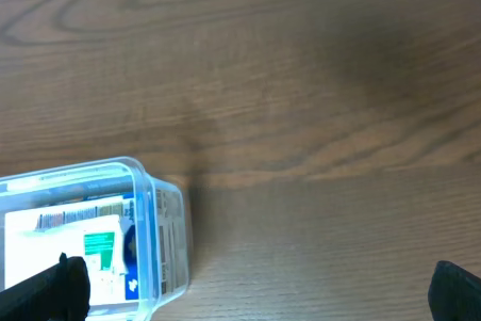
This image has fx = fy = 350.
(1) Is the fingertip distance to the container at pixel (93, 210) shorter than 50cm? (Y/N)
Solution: Y
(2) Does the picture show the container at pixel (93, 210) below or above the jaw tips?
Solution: above
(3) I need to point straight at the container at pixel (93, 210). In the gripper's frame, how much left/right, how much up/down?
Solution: left by 15.4cm, then down by 10.3cm
